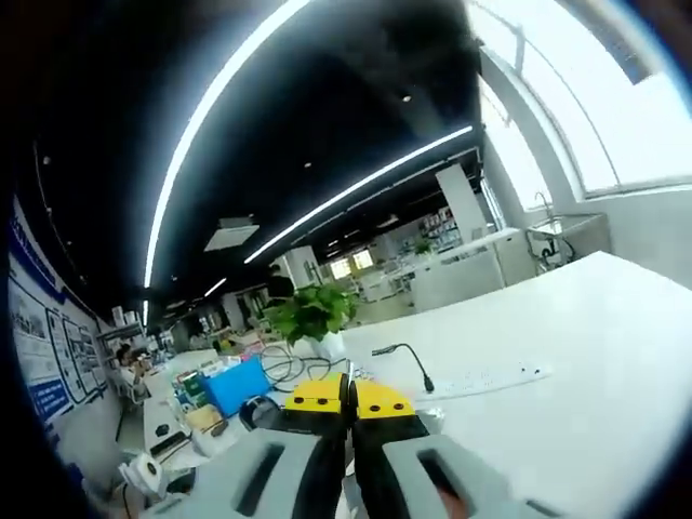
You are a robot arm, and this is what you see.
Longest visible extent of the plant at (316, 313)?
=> About 11.9 in
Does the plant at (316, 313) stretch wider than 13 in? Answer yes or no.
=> No
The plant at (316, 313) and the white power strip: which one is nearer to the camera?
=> The white power strip
